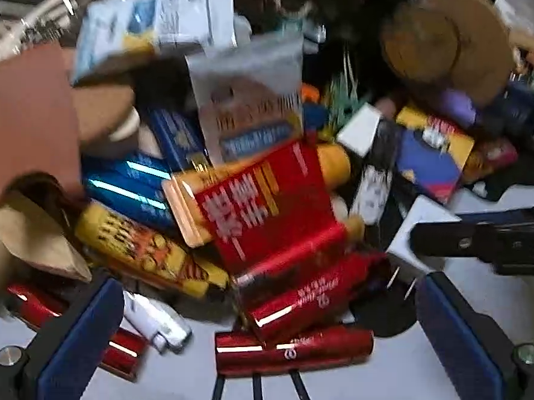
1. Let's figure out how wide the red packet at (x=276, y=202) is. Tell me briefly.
Somewhere near 6.1 cm.
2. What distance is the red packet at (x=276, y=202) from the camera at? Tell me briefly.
Roughly 17.3 cm.
